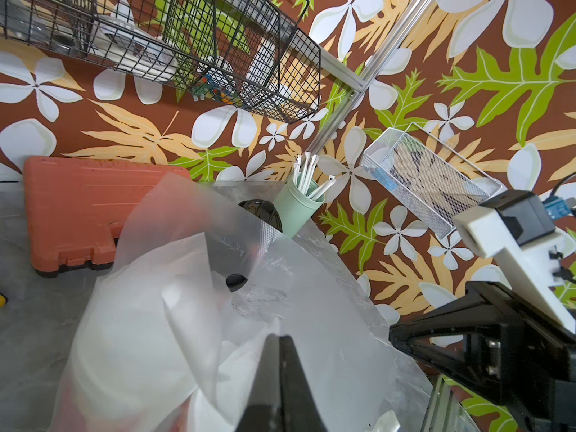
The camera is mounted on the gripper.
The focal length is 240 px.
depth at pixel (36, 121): 351 millimeters
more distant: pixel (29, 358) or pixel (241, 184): Pixel (241, 184)
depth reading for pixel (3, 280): 295 millimeters
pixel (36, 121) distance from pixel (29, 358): 314 millimeters
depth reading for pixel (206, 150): 599 millimeters
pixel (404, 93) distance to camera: 694 millimeters
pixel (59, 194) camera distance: 347 millimeters
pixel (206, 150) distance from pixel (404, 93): 566 millimeters
